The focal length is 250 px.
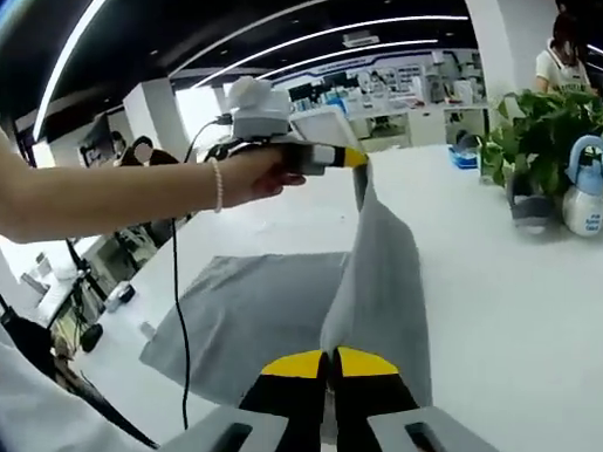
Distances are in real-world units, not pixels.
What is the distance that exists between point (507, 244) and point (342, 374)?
452 mm

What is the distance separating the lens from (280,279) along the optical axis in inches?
18.44

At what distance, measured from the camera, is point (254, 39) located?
12.921 feet

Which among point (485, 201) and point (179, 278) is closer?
point (485, 201)

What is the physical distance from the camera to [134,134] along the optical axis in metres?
3.89

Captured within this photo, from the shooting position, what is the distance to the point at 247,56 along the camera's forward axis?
4.76 metres

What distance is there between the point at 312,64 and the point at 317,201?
6687mm

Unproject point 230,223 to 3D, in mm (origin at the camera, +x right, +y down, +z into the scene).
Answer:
(-241, -12, 815)

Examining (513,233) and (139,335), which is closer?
(513,233)

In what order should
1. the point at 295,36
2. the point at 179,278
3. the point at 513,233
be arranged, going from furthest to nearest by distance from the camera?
the point at 295,36, the point at 179,278, the point at 513,233

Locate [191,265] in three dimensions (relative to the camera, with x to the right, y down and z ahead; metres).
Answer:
(-0.308, 0.105, 0.636)

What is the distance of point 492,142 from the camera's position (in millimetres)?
483

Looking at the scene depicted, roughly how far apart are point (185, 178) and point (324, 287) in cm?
29.0

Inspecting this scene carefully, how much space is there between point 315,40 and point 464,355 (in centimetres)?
695.0

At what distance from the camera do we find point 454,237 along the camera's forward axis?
416 mm

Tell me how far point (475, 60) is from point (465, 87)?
11.499 ft

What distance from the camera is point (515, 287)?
0.869 ft

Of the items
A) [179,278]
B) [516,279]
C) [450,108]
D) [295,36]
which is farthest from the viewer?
[295,36]

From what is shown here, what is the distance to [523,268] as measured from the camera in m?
0.28

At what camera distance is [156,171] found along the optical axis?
0.21m

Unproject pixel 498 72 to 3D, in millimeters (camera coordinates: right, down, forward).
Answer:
(2490, -2104, 1987)

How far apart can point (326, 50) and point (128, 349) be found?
7174mm
